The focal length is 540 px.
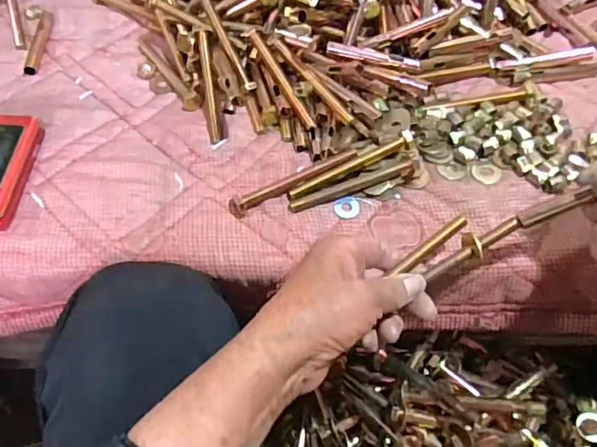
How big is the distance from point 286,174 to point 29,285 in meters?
0.214

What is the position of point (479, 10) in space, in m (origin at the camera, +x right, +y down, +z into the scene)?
(0.176, -0.207, 0.524)

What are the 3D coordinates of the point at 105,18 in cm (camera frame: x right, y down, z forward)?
(-19.9, -21.1, 55.6)

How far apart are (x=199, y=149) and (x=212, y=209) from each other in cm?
6.5

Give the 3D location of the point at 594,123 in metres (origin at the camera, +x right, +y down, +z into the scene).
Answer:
(0.259, -0.088, 0.472)

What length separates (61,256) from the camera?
39.8cm

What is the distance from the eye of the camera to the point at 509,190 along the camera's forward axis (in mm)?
431

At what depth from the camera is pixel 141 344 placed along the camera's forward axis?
309mm

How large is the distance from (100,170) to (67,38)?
182mm

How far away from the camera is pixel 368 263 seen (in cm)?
36.8

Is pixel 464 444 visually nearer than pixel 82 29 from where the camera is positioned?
Yes

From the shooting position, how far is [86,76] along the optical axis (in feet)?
1.663

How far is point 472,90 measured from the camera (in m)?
0.498

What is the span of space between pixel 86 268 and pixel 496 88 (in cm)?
39.1

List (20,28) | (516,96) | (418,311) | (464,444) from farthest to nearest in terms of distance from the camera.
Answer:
(20,28), (516,96), (464,444), (418,311)

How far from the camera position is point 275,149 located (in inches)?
17.97

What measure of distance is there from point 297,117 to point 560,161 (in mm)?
217

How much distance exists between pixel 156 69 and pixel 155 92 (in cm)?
2.6

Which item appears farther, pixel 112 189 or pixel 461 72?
pixel 461 72

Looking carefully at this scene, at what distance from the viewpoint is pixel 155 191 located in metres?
0.425

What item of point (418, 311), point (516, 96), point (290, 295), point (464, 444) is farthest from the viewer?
point (516, 96)

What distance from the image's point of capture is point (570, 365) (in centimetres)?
63.6

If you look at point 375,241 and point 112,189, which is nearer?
point 375,241
